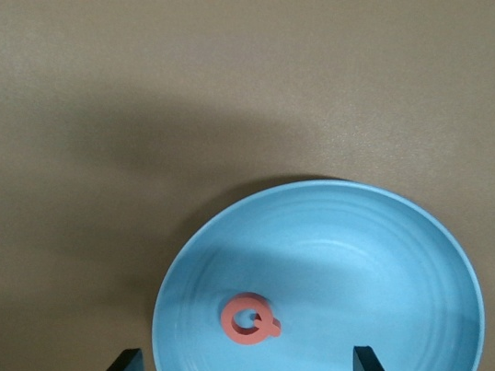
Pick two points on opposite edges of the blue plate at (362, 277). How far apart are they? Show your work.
Real size ≈ 19.2 cm
Edges: (155, 310), (484, 310)
Size in the image = 484 − 155 = 329 px
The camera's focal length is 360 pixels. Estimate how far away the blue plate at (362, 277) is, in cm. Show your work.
Distance from the camera = focal length × real size / size in the image = 360 × 19.2 / 329 = 21.0 cm
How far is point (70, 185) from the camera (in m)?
0.211
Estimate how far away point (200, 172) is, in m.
0.211
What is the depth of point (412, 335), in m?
0.232
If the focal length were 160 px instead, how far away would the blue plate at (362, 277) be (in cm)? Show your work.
Distance from the camera = focal length × real size / size in the image = 160 × 19.2 / 329 = 9.3 cm
